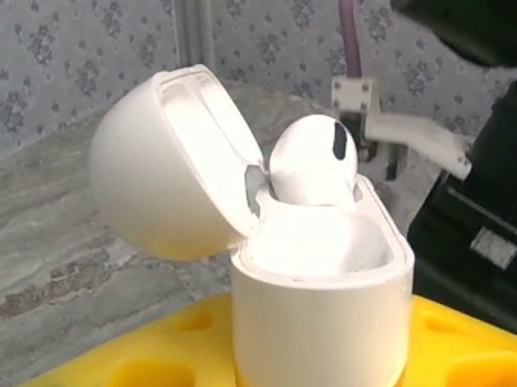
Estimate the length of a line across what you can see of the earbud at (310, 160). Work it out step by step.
True size ≈ 1.5 cm
Opposite edges: (269, 160), (357, 160)
Apparent size = 357 − 269 = 88 px
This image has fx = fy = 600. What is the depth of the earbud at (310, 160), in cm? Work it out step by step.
Distance from the camera = focal length × true size ÷ apparent size = 600 × 1.5 ÷ 88 = 10.2 cm
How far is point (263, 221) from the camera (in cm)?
7.5
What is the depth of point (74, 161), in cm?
66.6
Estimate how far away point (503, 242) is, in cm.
26.1
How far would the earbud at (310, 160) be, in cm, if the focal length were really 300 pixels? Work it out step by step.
Distance from the camera = focal length × true size ÷ apparent size = 300 × 1.5 ÷ 88 = 5.1 cm
